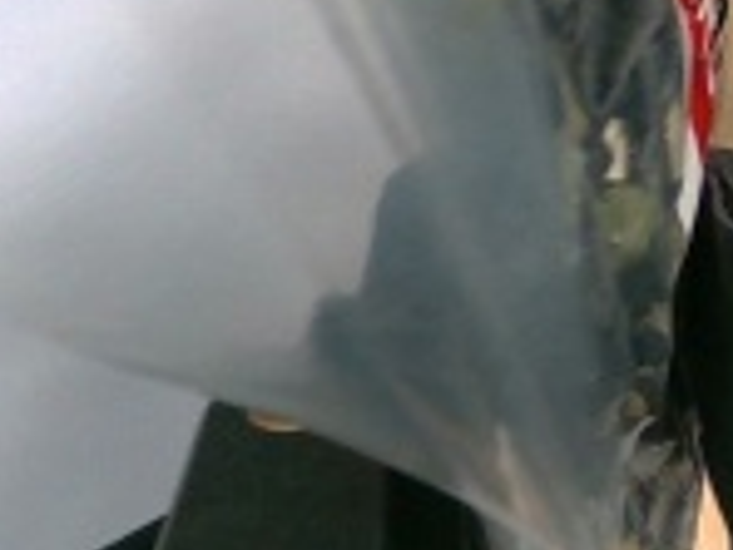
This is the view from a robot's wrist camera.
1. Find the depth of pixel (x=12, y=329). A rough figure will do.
About 26 cm.
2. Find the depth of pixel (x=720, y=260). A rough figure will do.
About 8 cm.
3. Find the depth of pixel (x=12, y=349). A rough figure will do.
About 25 cm.
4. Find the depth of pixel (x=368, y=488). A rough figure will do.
About 7 cm.
